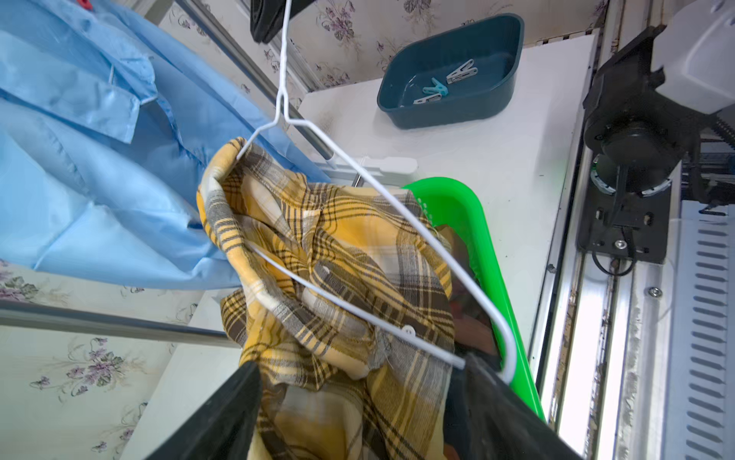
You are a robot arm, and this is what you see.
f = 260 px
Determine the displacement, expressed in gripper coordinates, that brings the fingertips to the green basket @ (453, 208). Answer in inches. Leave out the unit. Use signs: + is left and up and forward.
(-4.6, -1.7, 9.6)
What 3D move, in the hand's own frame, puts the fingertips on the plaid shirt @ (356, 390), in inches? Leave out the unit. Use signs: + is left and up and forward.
(0.3, -5.7, 3.4)
